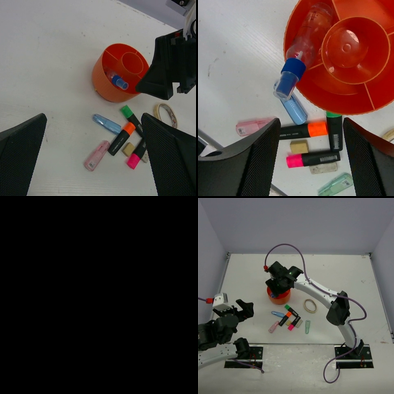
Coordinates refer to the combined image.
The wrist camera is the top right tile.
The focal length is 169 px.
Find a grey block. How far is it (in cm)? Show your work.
Location: (323, 167)
Edges: (310, 170), (337, 166)
Apparent size = sqrt((337 - 310)**2 + (170 - 166)**2) = 27 px
True size ~ 5.7 cm
Depth = focal length * true size / apparent size = 169 * 5.7 / 27 = 35.7 cm
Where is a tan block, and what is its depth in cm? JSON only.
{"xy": [298, 146], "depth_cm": 31.8}
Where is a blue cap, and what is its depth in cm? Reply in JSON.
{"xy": [289, 77], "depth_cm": 16.5}
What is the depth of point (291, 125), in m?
0.31
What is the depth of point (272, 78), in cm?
29.3
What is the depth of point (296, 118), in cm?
29.7
